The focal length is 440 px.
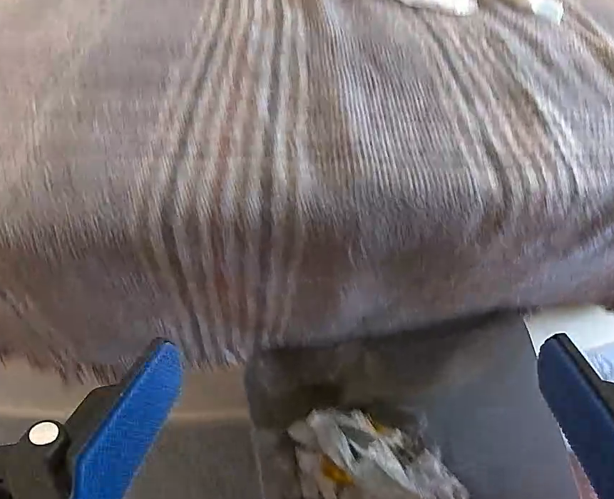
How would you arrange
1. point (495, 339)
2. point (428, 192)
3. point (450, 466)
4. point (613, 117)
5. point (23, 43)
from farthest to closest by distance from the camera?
point (450, 466)
point (495, 339)
point (23, 43)
point (613, 117)
point (428, 192)

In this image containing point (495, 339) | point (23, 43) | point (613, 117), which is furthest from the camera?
point (495, 339)

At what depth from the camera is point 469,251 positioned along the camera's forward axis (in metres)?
0.170

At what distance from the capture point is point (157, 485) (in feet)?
1.371

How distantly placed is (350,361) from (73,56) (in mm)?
318

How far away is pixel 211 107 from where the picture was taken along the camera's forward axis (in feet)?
0.571

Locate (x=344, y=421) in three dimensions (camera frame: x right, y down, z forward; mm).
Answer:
(31, 158, 381)

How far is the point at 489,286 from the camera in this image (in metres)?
0.208

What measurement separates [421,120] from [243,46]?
9.8 centimetres

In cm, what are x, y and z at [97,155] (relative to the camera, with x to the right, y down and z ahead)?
(-8.5, -3.6, 15.9)

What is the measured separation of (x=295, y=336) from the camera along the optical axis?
0.236 metres

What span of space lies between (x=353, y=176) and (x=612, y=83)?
188mm

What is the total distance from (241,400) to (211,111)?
13.53 inches

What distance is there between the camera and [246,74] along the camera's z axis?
0.618 ft

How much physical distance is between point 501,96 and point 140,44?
190 millimetres

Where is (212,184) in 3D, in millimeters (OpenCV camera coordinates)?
(-33, -22, 151)

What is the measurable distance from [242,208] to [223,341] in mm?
104

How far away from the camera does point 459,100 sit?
180mm

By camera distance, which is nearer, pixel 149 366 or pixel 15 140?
pixel 149 366

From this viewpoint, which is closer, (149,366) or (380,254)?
(149,366)

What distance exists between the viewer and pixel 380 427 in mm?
419

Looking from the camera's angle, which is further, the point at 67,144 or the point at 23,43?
the point at 23,43

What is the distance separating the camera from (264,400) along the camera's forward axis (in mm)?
389
